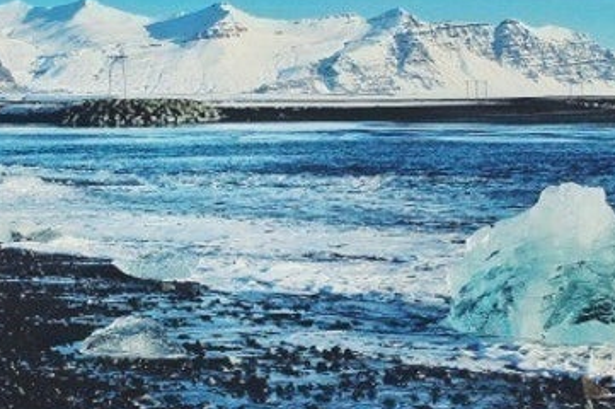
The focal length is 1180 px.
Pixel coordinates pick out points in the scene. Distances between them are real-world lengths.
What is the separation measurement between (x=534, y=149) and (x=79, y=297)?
155ft

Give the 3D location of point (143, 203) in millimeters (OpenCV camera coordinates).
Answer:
(-4238, -16, 30572)

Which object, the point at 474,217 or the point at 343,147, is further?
the point at 343,147

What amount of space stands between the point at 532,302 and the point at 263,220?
514 inches

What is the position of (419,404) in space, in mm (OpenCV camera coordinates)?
(983, 1752, 10258)

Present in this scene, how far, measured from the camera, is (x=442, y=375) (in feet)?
37.1

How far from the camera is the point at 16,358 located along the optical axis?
12002mm

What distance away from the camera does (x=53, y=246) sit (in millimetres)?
21397

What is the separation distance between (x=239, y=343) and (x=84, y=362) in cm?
179

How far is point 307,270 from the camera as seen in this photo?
18.1 meters

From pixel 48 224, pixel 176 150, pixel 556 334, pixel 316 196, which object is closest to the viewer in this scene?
pixel 556 334

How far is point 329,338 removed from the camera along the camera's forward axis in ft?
42.9

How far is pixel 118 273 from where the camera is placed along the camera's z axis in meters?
18.2

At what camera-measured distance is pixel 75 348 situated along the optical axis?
40.9ft

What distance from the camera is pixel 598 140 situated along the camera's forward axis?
70679mm

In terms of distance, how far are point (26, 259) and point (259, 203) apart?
1119 cm

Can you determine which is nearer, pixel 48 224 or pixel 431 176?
pixel 48 224

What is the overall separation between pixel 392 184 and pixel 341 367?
25.4 meters

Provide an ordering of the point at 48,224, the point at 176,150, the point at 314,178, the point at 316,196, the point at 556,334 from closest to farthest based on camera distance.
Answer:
the point at 556,334
the point at 48,224
the point at 316,196
the point at 314,178
the point at 176,150

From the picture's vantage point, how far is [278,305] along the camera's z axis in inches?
598

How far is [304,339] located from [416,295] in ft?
10.5

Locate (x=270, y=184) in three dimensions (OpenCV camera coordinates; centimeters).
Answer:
(-117, -60, 3675)

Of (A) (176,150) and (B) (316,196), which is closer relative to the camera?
(B) (316,196)
